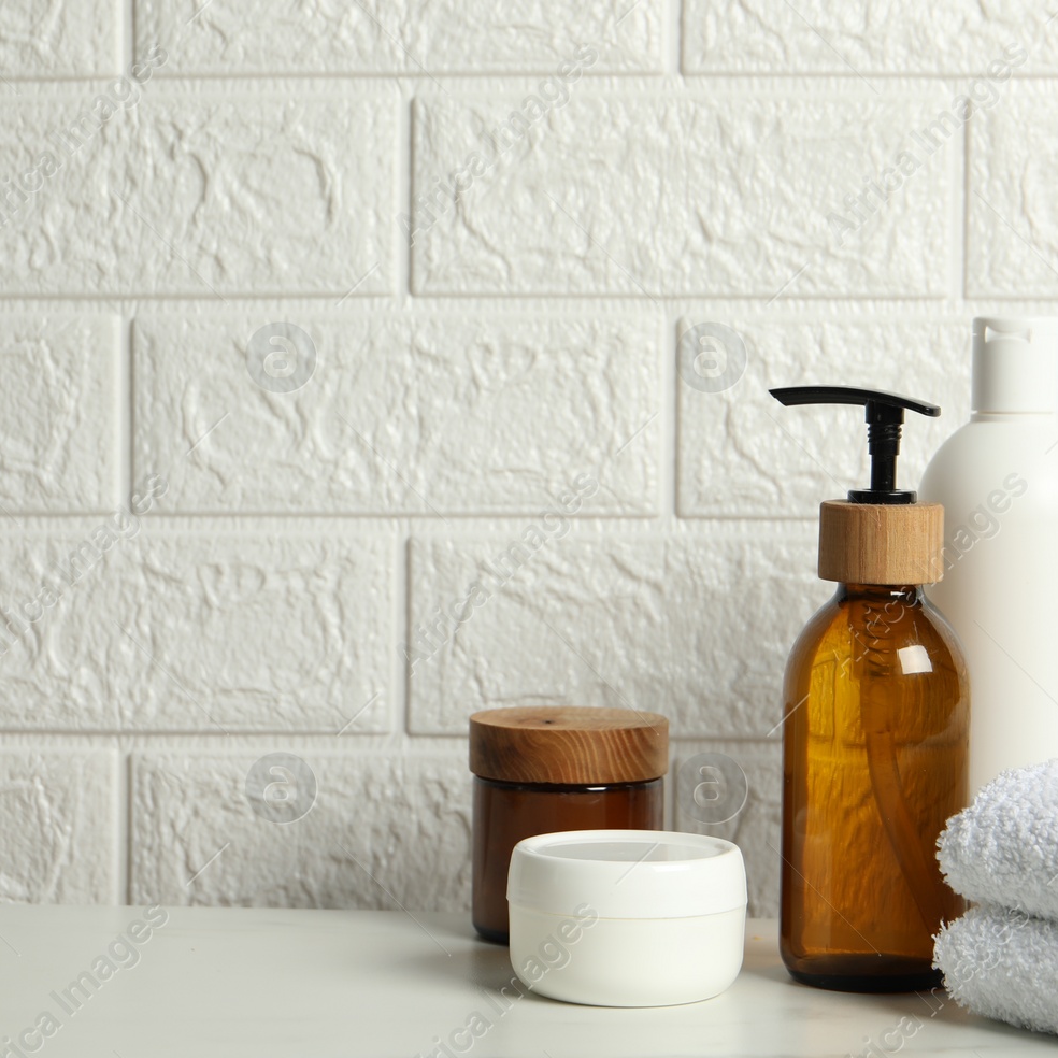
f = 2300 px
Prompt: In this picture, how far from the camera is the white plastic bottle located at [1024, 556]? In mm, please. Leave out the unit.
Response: 768

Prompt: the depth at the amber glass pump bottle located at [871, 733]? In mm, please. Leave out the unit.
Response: 743

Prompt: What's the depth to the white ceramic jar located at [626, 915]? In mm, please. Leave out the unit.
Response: 711

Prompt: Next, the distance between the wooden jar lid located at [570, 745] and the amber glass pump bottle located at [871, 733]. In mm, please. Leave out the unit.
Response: 100

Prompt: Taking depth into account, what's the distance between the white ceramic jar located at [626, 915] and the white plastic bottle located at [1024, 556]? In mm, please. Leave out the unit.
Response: 185

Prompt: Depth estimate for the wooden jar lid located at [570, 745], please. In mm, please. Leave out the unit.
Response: 770

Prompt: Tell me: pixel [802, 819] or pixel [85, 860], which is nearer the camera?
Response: pixel [802, 819]

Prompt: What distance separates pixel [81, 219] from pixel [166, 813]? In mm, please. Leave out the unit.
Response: 225

